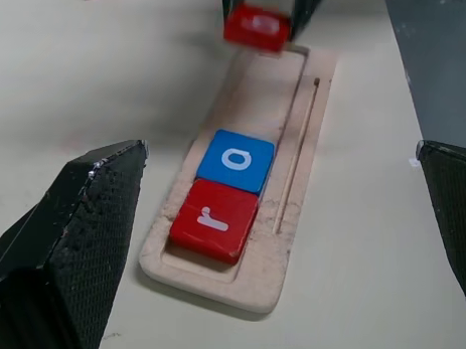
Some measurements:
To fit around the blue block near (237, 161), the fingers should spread 3.1 centimeters.
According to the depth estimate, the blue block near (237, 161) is 19.0 centimeters from the camera.
